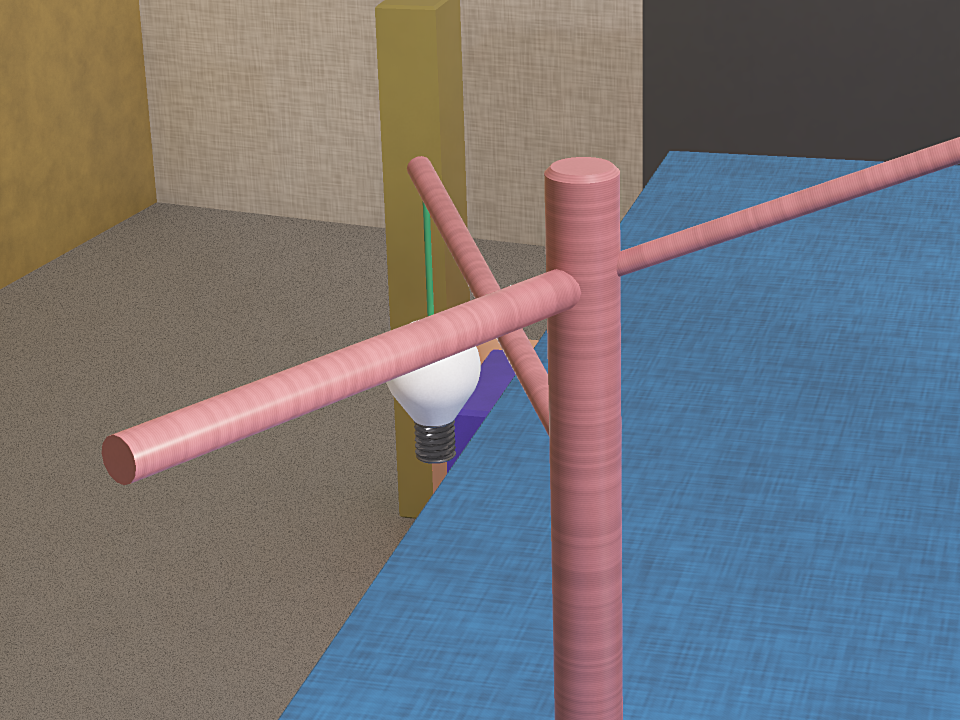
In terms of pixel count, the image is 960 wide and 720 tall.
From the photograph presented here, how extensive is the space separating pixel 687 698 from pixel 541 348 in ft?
1.598

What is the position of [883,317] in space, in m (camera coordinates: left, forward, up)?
(-0.296, 1.576, 0.031)

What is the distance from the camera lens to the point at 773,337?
60.85 inches

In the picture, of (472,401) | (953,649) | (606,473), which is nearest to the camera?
(606,473)

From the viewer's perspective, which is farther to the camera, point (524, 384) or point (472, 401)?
point (472, 401)

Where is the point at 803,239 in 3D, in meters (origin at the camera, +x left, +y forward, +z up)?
(-0.262, 1.742, 0.098)

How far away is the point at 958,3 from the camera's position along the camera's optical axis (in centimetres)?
275.7

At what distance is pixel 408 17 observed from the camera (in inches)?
109.11

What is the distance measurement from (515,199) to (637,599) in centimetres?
296.3

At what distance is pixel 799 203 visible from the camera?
0.654 metres

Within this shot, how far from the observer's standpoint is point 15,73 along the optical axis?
3953 millimetres

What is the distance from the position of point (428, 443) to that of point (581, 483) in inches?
7.22

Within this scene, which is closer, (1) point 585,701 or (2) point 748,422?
(1) point 585,701

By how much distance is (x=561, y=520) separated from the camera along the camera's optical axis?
0.704 m

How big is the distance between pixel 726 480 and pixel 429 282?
1.706 ft

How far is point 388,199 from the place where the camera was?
113.18 inches

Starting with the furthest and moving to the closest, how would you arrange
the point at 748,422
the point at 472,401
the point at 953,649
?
the point at 472,401 → the point at 748,422 → the point at 953,649

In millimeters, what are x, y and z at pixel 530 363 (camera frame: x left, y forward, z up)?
(-17, 742, -1)

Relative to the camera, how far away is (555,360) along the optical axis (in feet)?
2.244

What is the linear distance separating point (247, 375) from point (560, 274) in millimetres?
2930

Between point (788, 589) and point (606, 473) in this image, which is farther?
point (788, 589)

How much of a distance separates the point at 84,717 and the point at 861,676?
1642 millimetres

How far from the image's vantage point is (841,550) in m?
1.236
